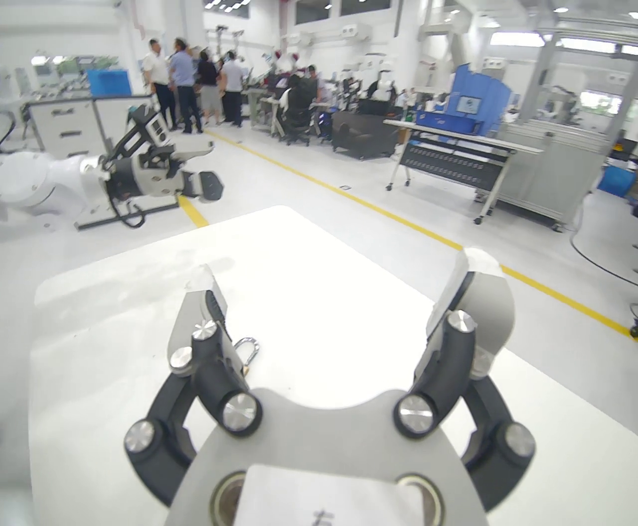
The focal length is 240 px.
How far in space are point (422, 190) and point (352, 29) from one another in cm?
481.4

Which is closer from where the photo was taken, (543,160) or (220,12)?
(543,160)

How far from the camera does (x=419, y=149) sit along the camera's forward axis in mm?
2575

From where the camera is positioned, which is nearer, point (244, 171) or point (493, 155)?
point (493, 155)

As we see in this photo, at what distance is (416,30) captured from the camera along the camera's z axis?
486.9 centimetres

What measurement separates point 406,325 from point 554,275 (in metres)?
2.105

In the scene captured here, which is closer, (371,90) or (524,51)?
(371,90)

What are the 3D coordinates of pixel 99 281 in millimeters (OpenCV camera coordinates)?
(-442, 62, 442)

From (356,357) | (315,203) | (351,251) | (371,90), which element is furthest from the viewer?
(371,90)

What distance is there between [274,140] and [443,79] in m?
4.422

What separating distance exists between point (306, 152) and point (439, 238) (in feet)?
10.100

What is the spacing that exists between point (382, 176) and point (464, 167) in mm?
1283

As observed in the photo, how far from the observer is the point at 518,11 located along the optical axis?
4.206 meters

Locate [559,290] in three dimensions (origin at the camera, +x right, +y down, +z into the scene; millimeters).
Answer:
(1690, 286, 1582)

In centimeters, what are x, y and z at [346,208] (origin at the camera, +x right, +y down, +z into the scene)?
(26.2, -42.9, 243.3)

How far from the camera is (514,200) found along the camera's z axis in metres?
2.569

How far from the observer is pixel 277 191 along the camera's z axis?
8.742 ft

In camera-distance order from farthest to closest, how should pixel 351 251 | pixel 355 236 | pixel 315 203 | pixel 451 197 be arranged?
pixel 451 197 → pixel 315 203 → pixel 355 236 → pixel 351 251

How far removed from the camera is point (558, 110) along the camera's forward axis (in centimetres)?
208.7

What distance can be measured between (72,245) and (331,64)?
6.571 meters

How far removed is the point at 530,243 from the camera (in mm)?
2110

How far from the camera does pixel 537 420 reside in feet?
0.936

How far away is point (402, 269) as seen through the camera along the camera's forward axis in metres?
1.671
